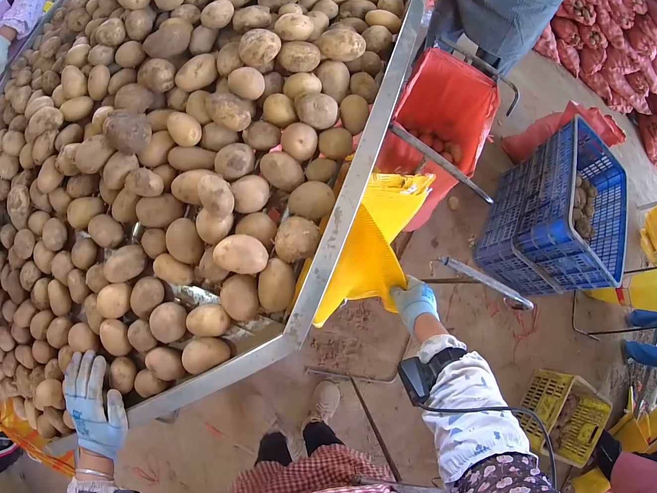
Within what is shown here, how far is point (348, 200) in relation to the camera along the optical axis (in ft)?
1.118

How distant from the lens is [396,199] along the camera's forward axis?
22.47 inches

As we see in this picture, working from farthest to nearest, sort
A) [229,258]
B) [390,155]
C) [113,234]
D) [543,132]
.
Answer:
[543,132], [390,155], [113,234], [229,258]

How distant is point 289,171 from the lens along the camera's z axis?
35.5 centimetres

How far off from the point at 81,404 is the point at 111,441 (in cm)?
6.6

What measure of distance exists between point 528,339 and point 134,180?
156.5 cm

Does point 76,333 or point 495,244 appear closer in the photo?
point 76,333

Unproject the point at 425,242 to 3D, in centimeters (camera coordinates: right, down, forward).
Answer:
(39.5, -2.1, 119.9)

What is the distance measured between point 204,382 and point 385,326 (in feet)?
3.028

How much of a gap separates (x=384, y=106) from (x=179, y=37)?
30.6cm

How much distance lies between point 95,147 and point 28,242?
20.5cm

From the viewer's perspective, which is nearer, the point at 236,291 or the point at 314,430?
the point at 236,291

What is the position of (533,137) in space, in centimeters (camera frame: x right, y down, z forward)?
(95.6, -51.8, 111.3)

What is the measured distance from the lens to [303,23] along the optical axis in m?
0.324

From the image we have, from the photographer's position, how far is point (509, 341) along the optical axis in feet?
3.779

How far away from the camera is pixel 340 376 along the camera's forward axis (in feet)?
3.514

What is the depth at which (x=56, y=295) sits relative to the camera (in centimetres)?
32.1

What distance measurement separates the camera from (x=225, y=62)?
34.0cm

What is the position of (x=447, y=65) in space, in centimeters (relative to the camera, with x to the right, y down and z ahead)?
(29.5, -43.3, 59.6)

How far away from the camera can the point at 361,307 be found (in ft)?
3.716

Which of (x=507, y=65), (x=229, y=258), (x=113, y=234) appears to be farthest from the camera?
(x=507, y=65)

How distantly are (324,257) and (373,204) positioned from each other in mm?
250

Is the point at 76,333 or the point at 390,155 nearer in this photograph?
the point at 76,333
